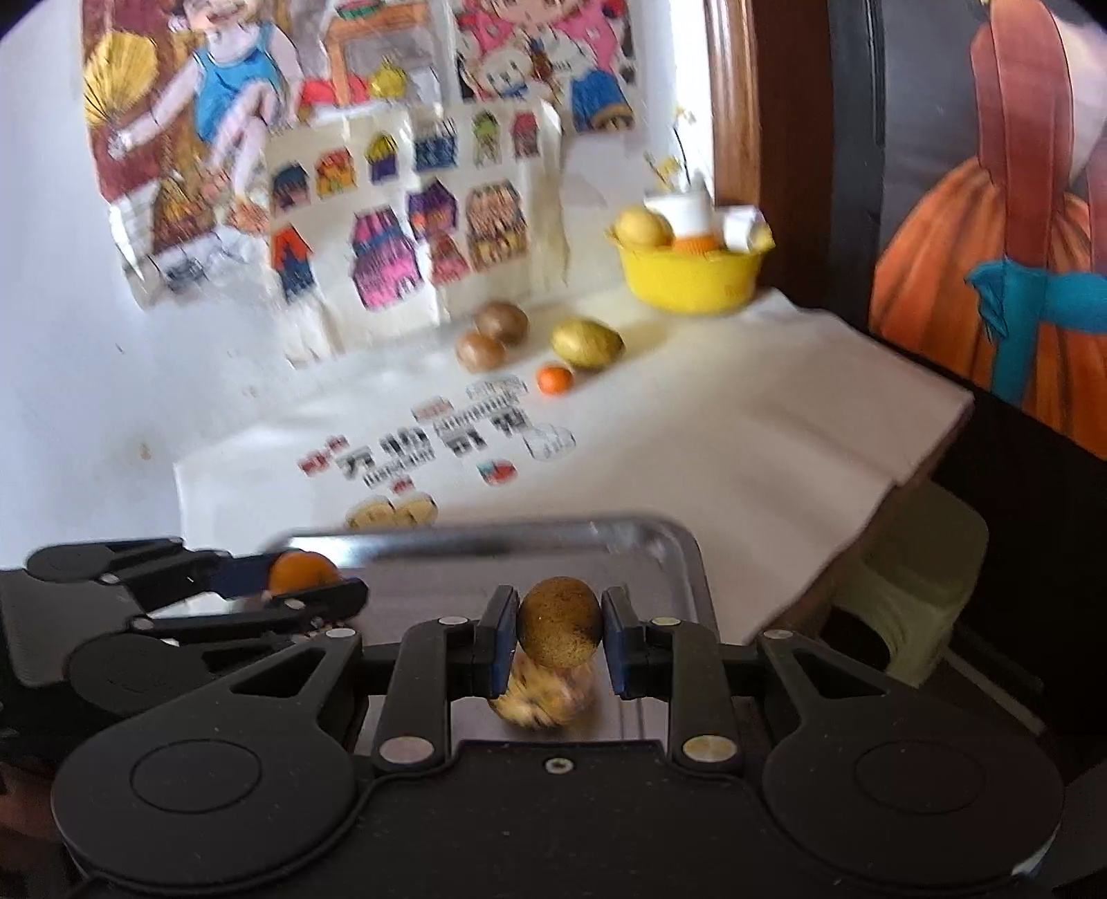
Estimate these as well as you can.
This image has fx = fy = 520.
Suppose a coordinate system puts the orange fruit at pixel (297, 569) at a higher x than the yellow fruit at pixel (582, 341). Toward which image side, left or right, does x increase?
Left
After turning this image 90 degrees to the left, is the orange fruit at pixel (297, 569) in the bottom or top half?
Bottom
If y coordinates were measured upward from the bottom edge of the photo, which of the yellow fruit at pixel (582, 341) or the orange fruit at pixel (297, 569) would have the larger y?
The yellow fruit
